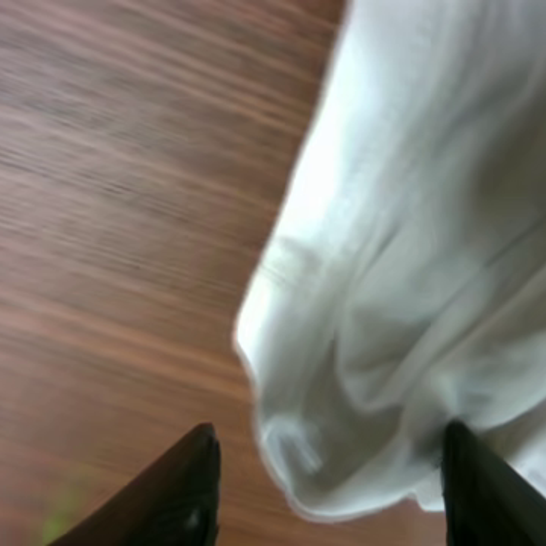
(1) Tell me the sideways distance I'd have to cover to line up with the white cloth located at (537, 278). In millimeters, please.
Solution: It comes to 43 mm right.
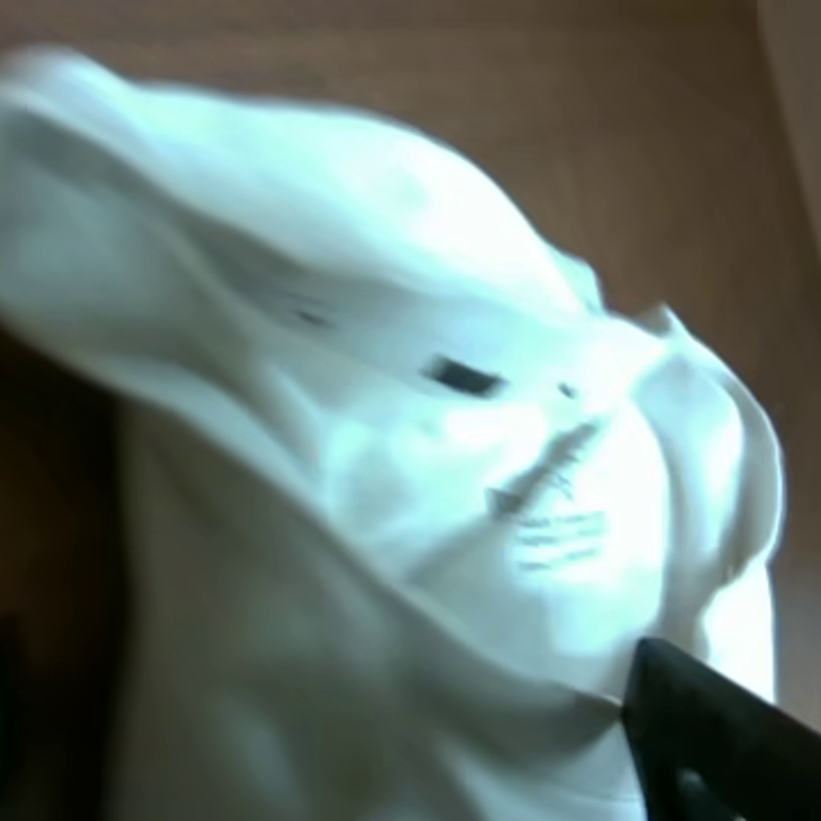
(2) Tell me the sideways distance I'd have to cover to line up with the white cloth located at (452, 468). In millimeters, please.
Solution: It comes to 20 mm right.
